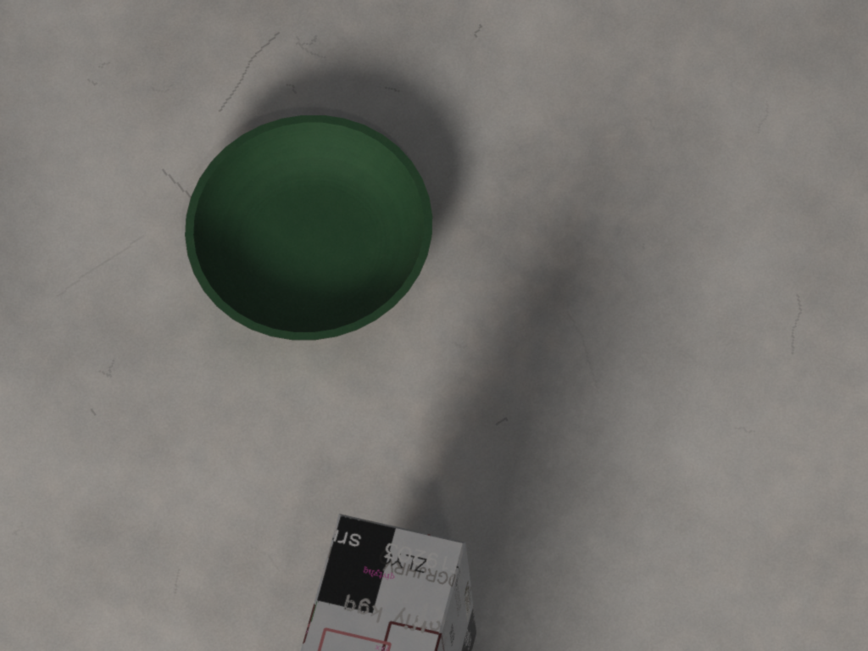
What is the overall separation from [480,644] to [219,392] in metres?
0.13

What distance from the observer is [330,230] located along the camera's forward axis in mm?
1080

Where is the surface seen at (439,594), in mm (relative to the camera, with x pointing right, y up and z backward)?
(2, -81, -930)

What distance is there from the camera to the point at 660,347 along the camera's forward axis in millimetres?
1061

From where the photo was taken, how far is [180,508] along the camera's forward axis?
104.7 centimetres

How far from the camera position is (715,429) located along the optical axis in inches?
41.28

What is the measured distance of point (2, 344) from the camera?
42.26 inches

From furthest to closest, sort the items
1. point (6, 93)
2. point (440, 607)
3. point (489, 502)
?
point (6, 93)
point (489, 502)
point (440, 607)

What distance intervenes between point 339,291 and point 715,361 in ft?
0.44

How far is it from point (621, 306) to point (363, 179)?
0.10 metres

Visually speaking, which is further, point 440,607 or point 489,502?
point 489,502

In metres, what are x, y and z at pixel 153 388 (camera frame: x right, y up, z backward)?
(-0.097, -0.022, -1.064)

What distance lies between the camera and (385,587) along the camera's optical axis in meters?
0.93

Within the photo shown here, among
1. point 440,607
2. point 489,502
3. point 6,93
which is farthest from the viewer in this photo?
point 6,93

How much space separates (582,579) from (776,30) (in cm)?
21.9

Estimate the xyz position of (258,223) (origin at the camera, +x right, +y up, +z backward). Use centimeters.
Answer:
(-6.2, 3.6, -108.2)

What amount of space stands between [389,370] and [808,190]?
0.16 metres

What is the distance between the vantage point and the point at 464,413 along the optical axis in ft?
3.46

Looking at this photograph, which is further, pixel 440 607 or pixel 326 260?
pixel 326 260

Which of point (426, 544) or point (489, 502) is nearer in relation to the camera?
point (426, 544)

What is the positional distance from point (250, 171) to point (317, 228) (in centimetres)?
3.1

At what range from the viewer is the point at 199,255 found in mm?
1064

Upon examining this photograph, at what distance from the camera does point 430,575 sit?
0.93 meters
